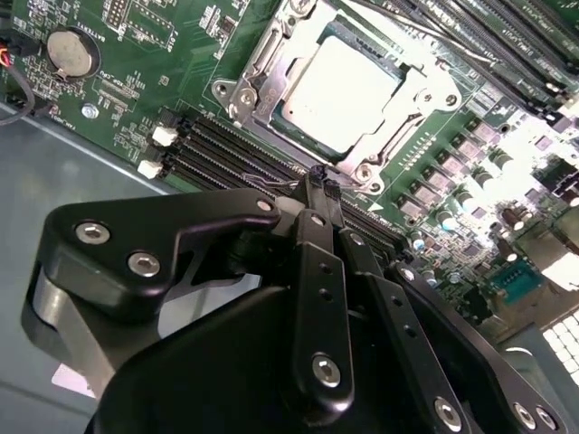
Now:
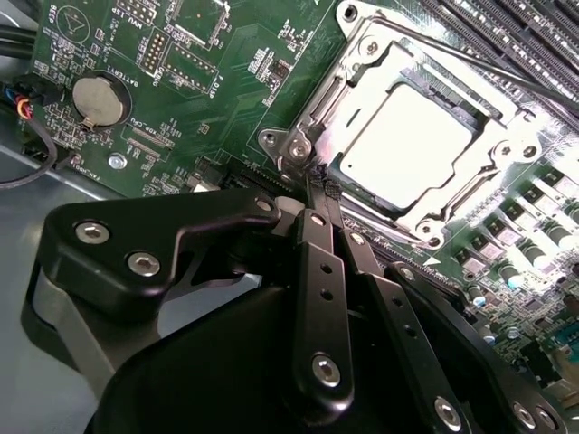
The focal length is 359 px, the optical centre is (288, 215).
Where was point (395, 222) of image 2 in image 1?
[336, 167]
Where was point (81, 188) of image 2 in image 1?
[59, 136]
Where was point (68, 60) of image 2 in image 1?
[43, 16]
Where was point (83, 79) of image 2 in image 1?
[56, 32]
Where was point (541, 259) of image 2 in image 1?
[469, 201]
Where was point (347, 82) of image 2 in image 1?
[283, 34]
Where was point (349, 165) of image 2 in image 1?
[290, 112]
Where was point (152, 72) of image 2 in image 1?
[116, 28]
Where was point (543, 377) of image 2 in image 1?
[479, 316]
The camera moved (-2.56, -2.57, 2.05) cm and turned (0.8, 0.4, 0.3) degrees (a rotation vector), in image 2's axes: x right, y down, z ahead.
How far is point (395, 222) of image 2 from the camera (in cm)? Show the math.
Same point in image 1: (336, 167)
Lens distortion: small
Without the rotation = (336, 167) rotated by (-0.8, -0.4, -0.3) degrees = (333, 172)
Shift in x = 333 − 395 = -62 px
Pixels from centre = 333 − 288 = 45 px
Depth = (focal length × move right − pixels from centre × move ahead) / shift = (359 × (-2.56) − 45 × 2.05) / (-62) = (-919.04 − 92.25) / (-62) = -1011.29 / (-62) = 16.3 cm
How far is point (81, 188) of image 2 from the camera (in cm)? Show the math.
Same point in image 1: (59, 136)
Lens distortion: small
Without the rotation = (59, 136) rotated by (-0.8, -0.4, -0.3) degrees = (56, 142)
Shift in y = 142 − 188 = -46 px
Pixels from centre = 142 − 215 = -73 px
Depth = (focal length × move down − pixels from centre × move ahead) / shift = (359 × (-2.57) − (-73) × 2.05) / (-46) = (-922.63 − (-149.65)) / (-46) = -772.98 / (-46) = 16.8 cm
